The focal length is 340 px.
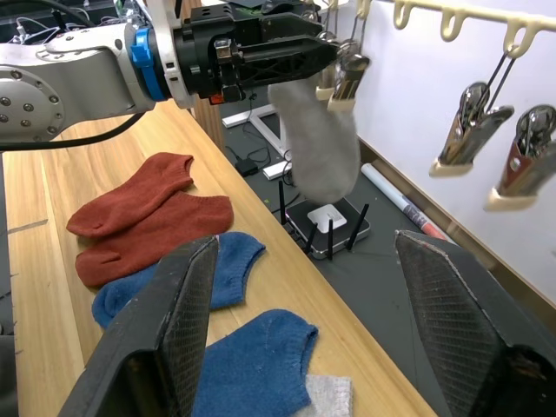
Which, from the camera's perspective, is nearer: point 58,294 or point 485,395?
point 485,395

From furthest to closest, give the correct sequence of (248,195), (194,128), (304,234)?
1. (304,234)
2. (194,128)
3. (248,195)

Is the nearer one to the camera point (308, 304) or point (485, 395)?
point (485, 395)

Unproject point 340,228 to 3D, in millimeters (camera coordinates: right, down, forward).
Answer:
(212, 81, 1150)

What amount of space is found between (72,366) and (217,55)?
31.2 centimetres

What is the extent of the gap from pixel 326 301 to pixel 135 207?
0.26 metres

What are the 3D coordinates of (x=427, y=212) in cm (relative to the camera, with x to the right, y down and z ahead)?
(54.3, 2.7, 122.0)

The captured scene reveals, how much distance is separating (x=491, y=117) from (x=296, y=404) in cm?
25.6

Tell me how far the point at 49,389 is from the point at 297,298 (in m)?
0.24

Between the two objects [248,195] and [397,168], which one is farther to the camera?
[397,168]

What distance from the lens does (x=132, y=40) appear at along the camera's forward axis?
23.5 centimetres

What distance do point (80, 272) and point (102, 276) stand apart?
29 mm

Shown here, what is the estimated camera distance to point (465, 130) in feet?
0.62

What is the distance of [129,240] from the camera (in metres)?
0.40

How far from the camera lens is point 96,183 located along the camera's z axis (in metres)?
0.49

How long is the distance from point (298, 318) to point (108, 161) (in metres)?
0.39

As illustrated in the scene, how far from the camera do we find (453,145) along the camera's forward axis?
0.659 feet

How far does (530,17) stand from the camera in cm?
15.1

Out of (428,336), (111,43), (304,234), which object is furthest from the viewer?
(304,234)

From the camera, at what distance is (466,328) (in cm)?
6.8

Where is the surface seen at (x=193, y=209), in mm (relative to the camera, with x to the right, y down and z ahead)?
(-109, 6, 439)

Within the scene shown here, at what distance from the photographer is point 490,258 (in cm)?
106.0

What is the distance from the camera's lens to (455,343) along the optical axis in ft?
0.23
